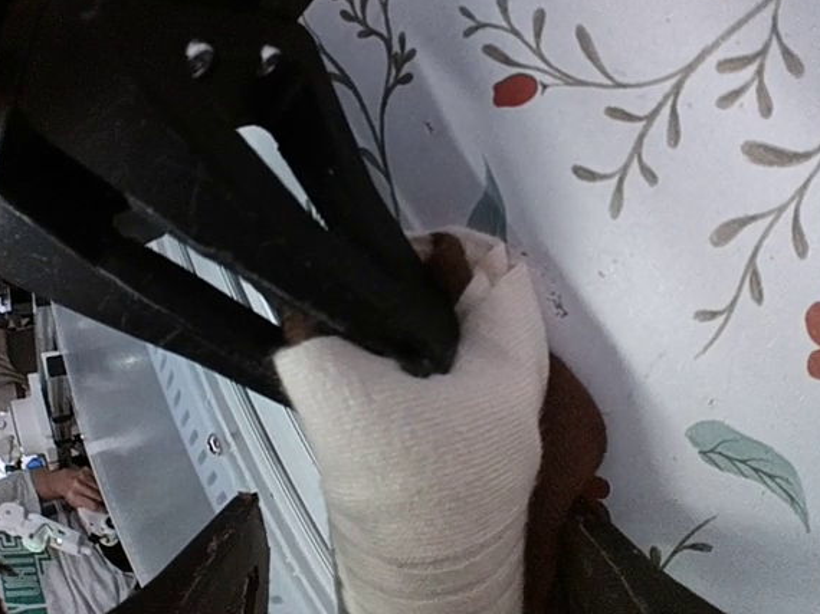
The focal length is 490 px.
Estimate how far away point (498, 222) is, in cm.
9.9
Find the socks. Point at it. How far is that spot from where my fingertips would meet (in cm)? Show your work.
Where the fingertips would meet: at (406, 516), depth ≈ 9.3 cm
Socks: at (426, 456), depth ≈ 6.6 cm
Forward = object depth − fingertip depth = 6.6 − 9.3 = -2.7 cm
Right of the fingertips ≈ 0.2 cm
Down from the fingertips ≈ -2.5 cm
Distance = √(forward² + right² + down²) = √((-2.7)² + 0.2² + (-2.5)²) = 3.7 cm
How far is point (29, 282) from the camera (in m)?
0.070
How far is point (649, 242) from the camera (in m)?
0.078
